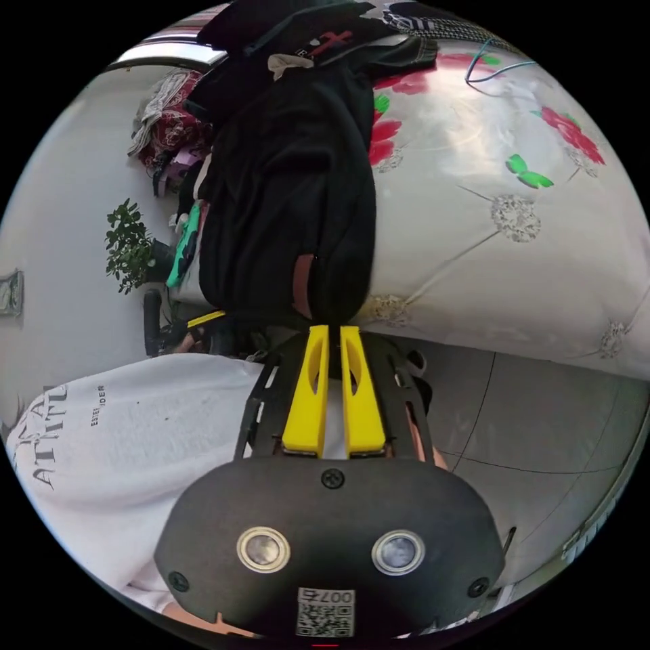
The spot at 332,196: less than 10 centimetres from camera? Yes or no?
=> no
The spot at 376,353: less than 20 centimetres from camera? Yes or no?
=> yes
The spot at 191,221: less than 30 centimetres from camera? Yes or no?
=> no
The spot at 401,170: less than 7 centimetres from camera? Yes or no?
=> no
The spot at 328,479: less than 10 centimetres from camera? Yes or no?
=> yes
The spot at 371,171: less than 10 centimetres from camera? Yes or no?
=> no
